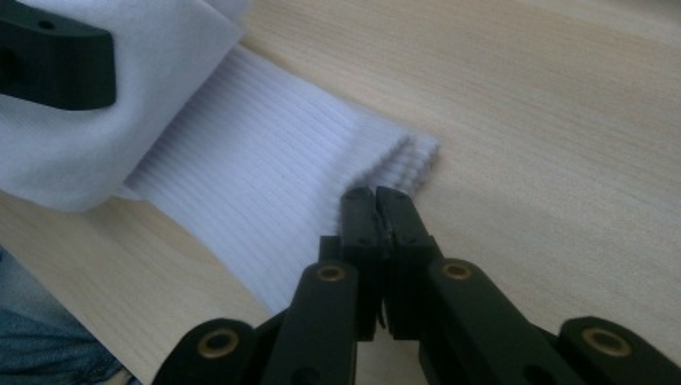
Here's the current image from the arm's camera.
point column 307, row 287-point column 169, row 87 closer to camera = point column 307, row 287
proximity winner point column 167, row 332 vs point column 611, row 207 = point column 611, row 207
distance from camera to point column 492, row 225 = 112 millimeters
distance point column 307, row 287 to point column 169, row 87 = 96 millimeters
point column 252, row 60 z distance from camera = 140 millimeters
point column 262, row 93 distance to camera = 128 millimeters
